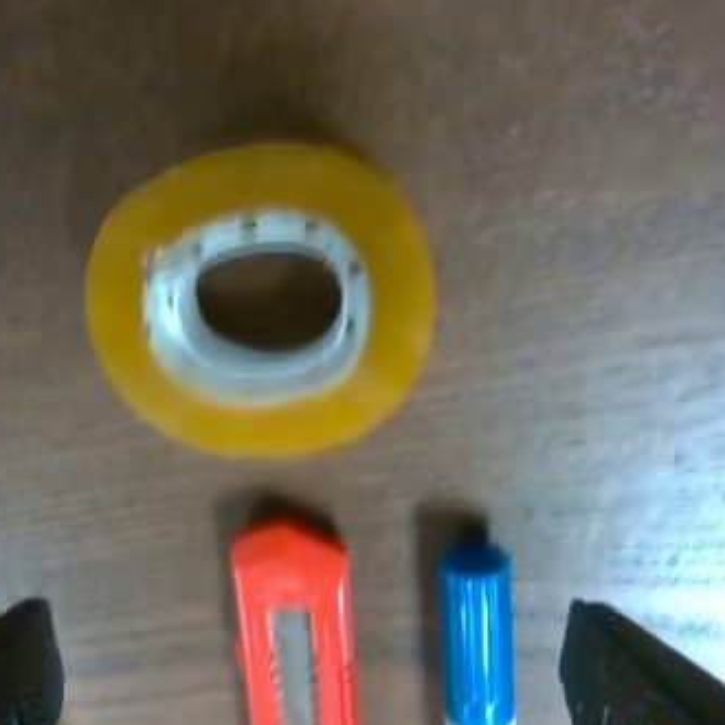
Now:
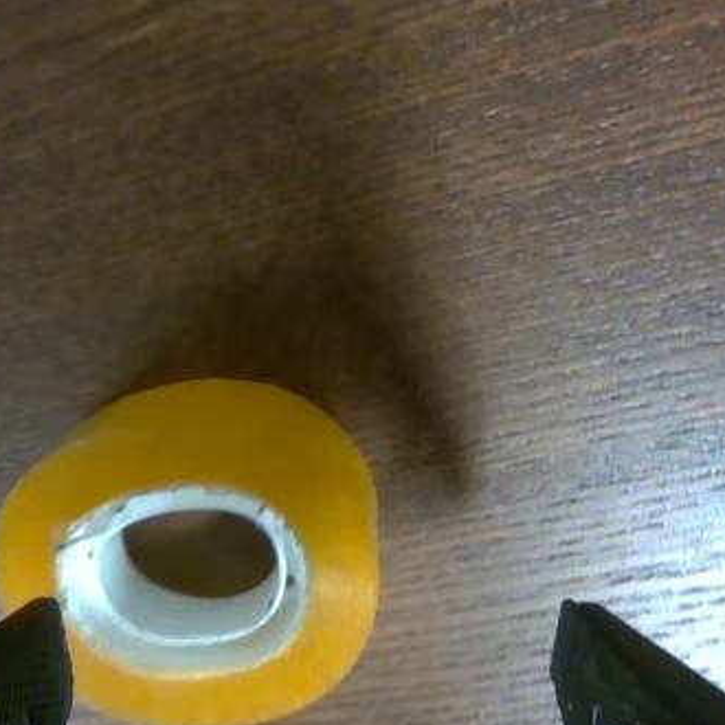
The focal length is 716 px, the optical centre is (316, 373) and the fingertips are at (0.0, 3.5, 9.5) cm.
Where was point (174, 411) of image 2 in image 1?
[251, 154]
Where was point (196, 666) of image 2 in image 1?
[264, 396]
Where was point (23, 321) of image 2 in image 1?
[111, 84]
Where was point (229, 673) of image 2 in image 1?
[295, 400]
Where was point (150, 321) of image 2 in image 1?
[227, 84]
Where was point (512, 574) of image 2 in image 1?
[550, 338]
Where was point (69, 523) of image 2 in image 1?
[157, 249]
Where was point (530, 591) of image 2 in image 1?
[567, 354]
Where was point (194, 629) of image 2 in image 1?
[261, 367]
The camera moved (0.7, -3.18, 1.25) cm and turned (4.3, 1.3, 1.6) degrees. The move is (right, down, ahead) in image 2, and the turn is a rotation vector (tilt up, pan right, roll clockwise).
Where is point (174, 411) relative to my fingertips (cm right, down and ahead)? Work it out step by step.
Match in image 1: (251, 154)
Lens distortion: small
Corrected for the turn = (251, 154) rotated by (-4.3, -1.3, -1.6) degrees = (231, 213)
Shift in y = 213 - 411 = -198 px
Pixels from centre = 213 - 373 = -160 px
Depth = (focal length × move down - pixels from centre × move ahead) / shift = (716 × (-3.18) - (-160) × 1.25) / (-198) = (-2276.88 - (-200)) / (-198) = -2076.88 / (-198) = 10.5 cm
Right of the camera = (x - centre x) × depth / focal length = (174 - 316) × 10.5 / 716 = -2.1 cm
Down from the camera = (y - centre y) × depth / focal length = (411 - 373) × 10.5 / 716 = 0.6 cm
From the fingertips = (right, down, depth) - fingertips = (-2.1, 0.6, 10.5) - (0.0, 3.5, 9.5) = (-2.1, -2.9, 1.0) cm
If I closed now, would that point be between the fingertips? no
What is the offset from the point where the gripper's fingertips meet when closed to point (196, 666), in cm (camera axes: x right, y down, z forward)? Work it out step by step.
Match in image 1: (264, 396)
Lens distortion: small
Corrected for the turn = (264, 396) rotated by (-4.3, -1.3, -1.6) degrees = (249, 452)
Shift in y = 452 - 666 = -214 px
Pixels from centre = 452 - 373 = 79 px
Depth = (focal length × move down - pixels from centre × move ahead) / shift = (716 × (-3.18) - 79 × 1.25) / (-214) = (-2276.88 - 98.75) / (-214) = -2375.63 / (-214) = 11.1 cm
Right of the camera = (x - centre x) × depth / focal length = (196 - 316) × 11.1 / 716 = -1.9 cm
Down from the camera = (y - centre y) × depth / focal length = (666 - 373) × 11.1 / 716 = 4.5 cm
From the fingertips = (right, down, depth) - fingertips = (-1.9, 4.5, 11.1) - (0.0, 3.5, 9.5) = (-1.9, 1.0, 1.6) cm
If I closed now, would that point be between the fingertips? maybe
